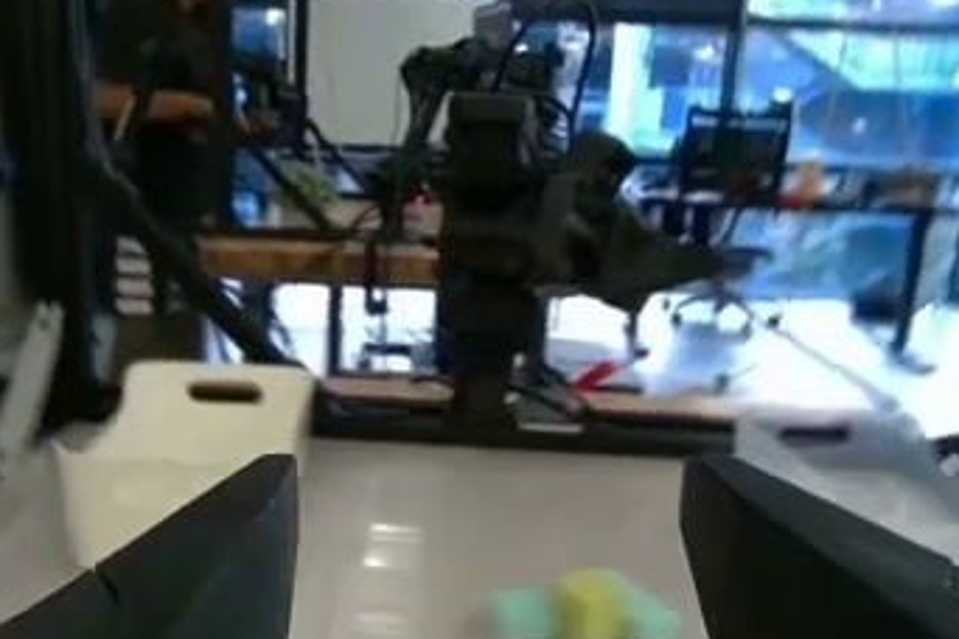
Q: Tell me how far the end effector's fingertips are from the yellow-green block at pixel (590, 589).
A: Estimated at 0.414 metres.
